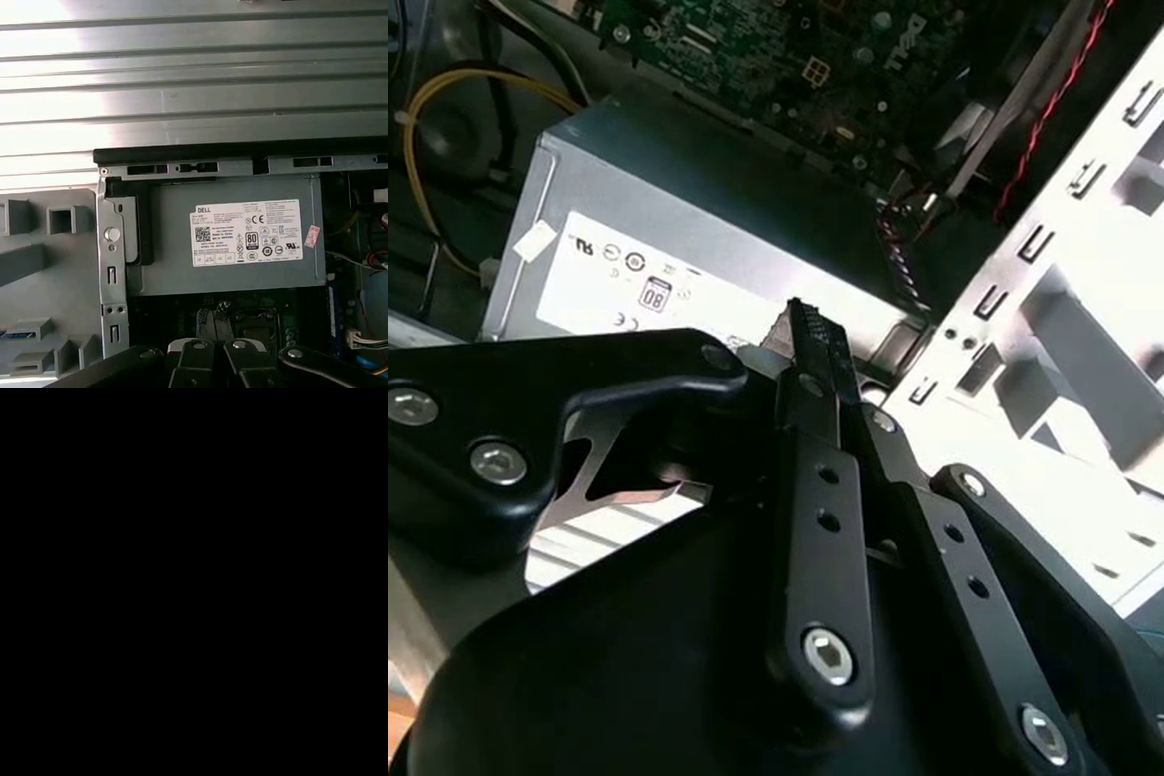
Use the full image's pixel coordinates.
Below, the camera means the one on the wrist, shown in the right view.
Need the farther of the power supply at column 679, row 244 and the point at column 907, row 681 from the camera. power supply at column 679, row 244
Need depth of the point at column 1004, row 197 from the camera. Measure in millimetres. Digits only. 195
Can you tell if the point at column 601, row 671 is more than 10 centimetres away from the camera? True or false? False.
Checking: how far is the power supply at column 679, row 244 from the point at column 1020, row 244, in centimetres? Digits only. 10.5
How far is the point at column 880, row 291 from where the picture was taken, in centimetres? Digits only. 22.1
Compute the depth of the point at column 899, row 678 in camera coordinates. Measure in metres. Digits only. 0.076
